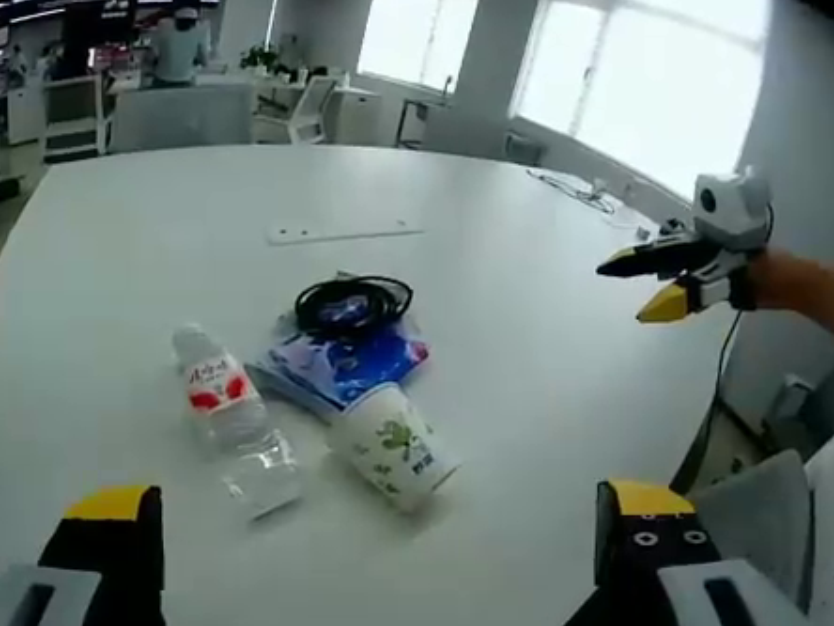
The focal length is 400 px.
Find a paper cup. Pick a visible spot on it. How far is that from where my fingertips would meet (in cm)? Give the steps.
Where the fingertips would meet: at (371, 468), depth ≈ 12.4 cm
Paper cup: at (382, 437), depth ≈ 26.3 cm
Forward = object depth − fingertip depth = 26.3 − 12.4 = 13.9 cm
Right of the fingertips ≈ 0.5 cm
Down from the fingertips ≈ 3.3 cm
Total distance = √(forward² + right² + down²) = √(13.9² + 0.5² + 3.3²) = 14.3 cm
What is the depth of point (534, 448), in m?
0.349
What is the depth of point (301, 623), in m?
0.190
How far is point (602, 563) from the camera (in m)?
0.075
